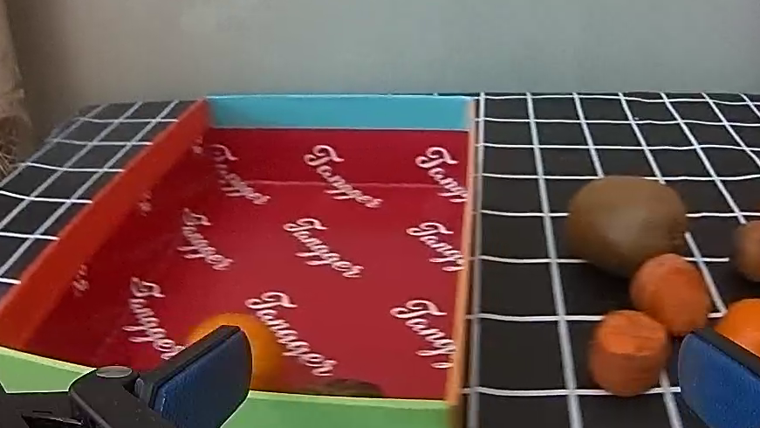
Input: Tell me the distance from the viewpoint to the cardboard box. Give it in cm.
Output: 36.0 centimetres
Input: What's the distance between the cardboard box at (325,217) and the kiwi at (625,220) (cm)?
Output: 16.6 centimetres
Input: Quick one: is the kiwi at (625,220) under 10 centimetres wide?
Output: yes
